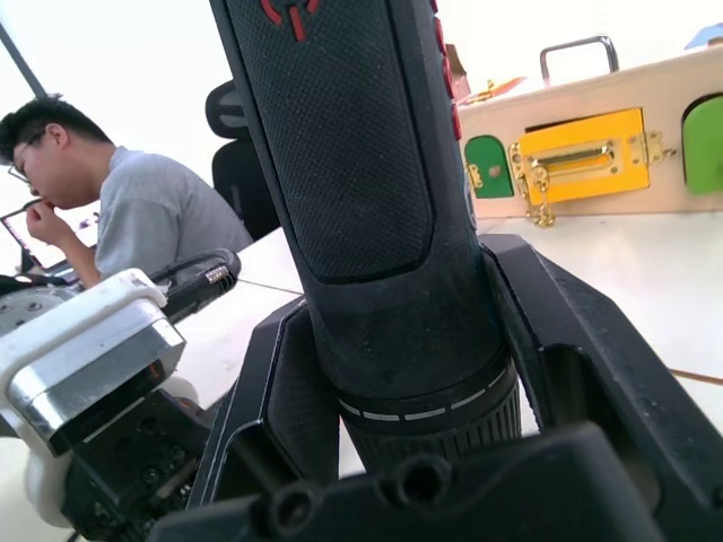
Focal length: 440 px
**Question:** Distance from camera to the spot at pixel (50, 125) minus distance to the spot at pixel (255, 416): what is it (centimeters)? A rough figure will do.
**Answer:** roughly 94 centimetres

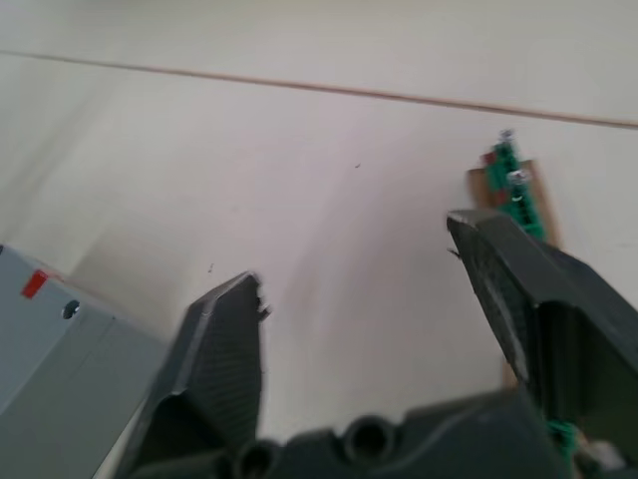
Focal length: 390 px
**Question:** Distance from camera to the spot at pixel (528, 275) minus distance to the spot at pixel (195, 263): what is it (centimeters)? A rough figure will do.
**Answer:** roughly -11 centimetres

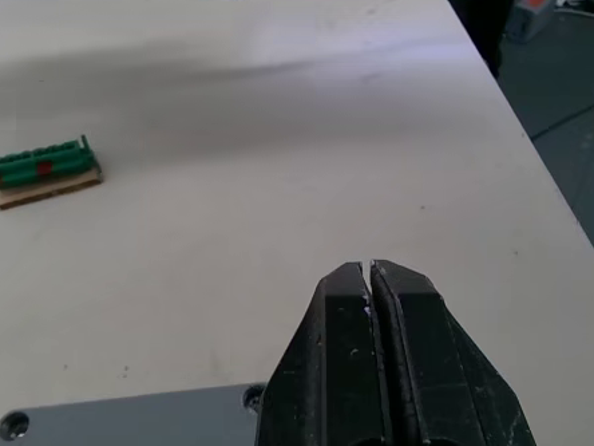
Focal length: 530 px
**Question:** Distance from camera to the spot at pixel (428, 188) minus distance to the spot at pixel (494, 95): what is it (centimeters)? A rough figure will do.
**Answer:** roughly -5 centimetres

